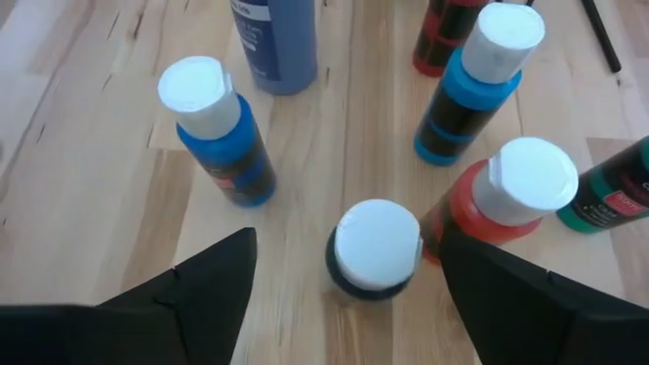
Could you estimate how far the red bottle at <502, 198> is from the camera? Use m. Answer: 0.110 m or so.
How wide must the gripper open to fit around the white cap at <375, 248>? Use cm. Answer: About 2.6 cm, judging by the image.
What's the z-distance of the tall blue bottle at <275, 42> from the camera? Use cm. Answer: Roughly 19.1 cm.
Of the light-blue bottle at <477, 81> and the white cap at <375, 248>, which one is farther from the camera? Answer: Farther: the light-blue bottle
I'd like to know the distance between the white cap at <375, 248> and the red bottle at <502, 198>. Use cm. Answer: 4.7 cm or so.
